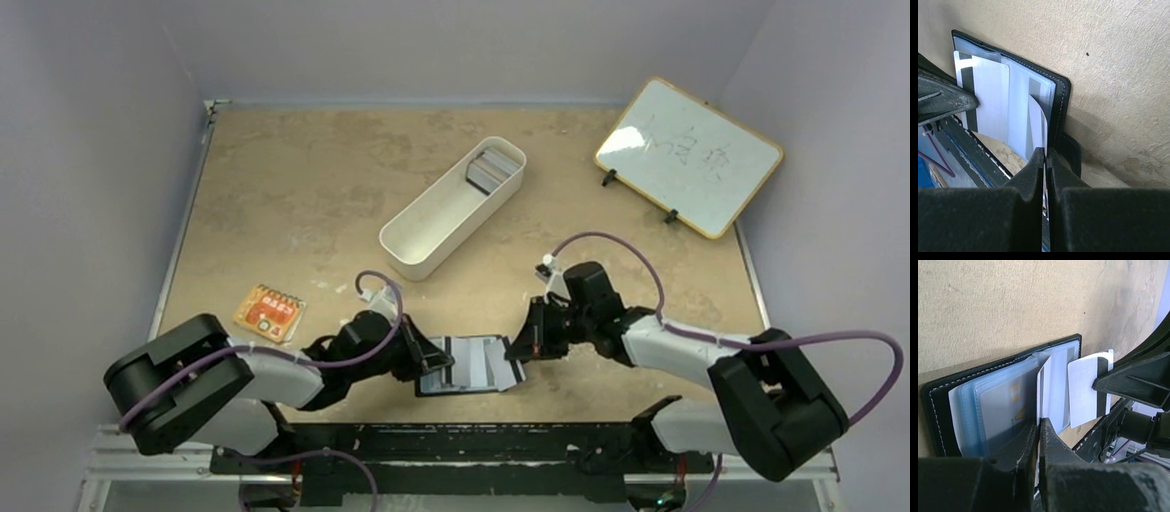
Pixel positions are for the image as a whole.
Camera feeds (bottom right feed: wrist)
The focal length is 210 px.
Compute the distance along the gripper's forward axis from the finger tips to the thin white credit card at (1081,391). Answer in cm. 6.0
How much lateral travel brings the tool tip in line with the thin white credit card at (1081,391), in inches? right 1.6
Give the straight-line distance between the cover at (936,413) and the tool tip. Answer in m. 0.072
